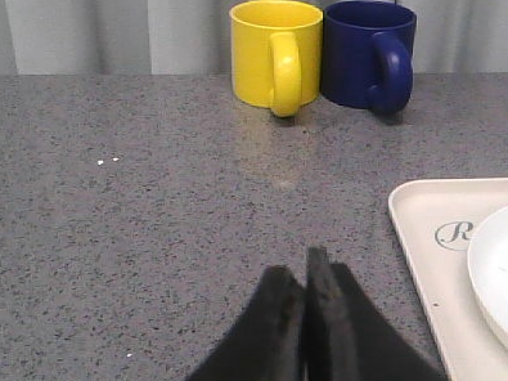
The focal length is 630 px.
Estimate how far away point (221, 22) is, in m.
0.667
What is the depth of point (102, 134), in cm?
54.8
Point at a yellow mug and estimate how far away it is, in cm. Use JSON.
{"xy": [274, 31], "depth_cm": 55.8}
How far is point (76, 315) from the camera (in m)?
0.359
